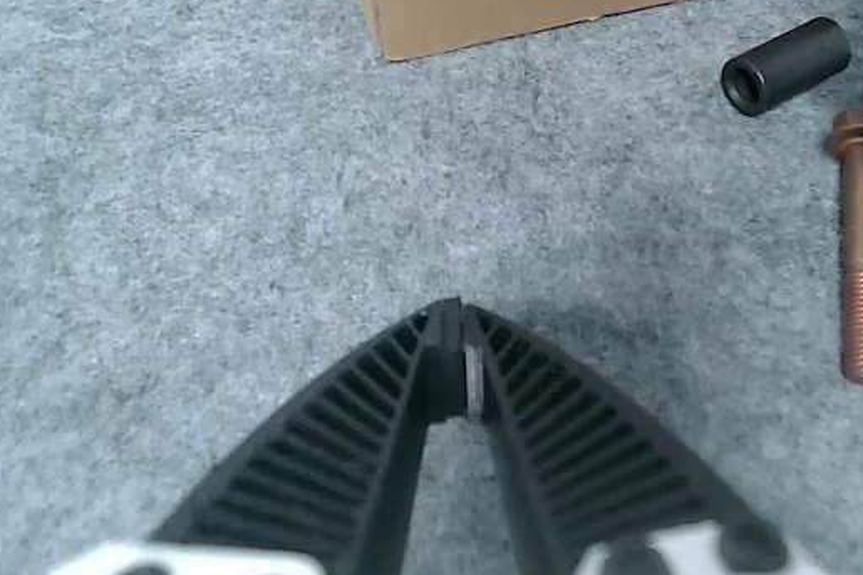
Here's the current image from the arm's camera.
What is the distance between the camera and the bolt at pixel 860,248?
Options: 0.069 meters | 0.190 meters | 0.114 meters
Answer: 0.190 meters
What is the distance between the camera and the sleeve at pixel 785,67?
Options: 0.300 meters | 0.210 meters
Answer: 0.210 meters
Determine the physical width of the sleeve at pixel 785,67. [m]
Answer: 0.017 meters
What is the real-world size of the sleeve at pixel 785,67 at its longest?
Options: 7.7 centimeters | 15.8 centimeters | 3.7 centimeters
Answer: 3.7 centimeters
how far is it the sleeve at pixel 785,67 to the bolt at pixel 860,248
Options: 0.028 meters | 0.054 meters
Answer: 0.054 meters
